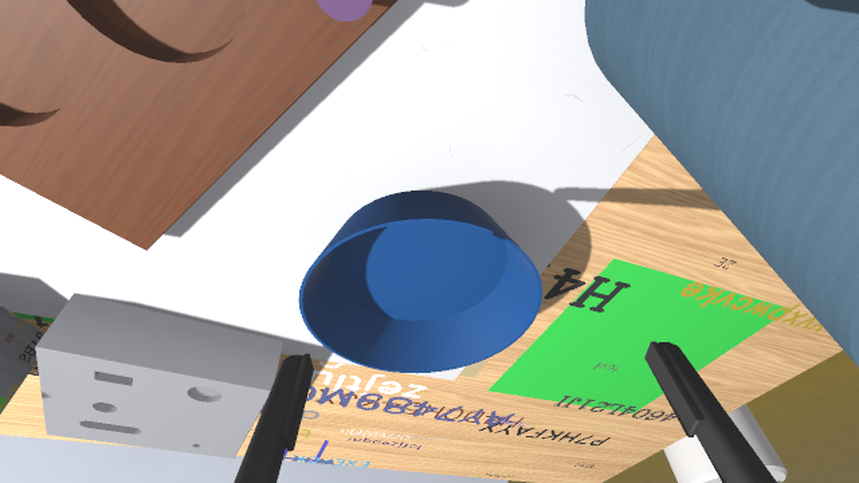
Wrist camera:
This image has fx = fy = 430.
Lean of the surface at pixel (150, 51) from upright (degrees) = 4
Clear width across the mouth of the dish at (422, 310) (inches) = 3.8
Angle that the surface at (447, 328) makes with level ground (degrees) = 71
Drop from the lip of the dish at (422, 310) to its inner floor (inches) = 1.0
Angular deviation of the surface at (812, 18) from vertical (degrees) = 0
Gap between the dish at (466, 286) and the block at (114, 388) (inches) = 1.9
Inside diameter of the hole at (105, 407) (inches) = 0.4
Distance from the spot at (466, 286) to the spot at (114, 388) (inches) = 6.9
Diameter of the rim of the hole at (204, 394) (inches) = 0.6
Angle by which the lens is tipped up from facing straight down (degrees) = 43
